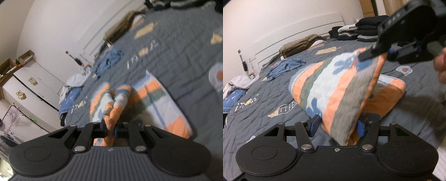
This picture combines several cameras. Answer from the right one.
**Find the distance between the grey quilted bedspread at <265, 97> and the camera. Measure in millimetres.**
405 mm.

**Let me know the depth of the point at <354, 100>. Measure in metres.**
0.13 m.

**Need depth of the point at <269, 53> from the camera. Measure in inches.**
54 in.

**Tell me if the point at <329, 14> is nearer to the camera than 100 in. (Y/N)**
Y.

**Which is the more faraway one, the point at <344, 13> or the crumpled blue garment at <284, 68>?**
The point at <344, 13>.

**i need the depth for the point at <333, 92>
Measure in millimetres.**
157 mm.

